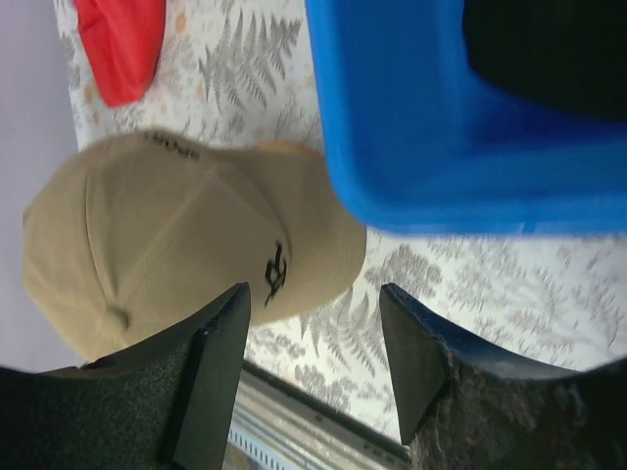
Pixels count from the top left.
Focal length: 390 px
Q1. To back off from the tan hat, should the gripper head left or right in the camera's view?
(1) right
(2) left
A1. 1

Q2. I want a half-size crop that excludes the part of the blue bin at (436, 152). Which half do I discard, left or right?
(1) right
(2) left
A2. 1

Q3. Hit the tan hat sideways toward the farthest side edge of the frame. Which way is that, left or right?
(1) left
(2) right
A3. 2

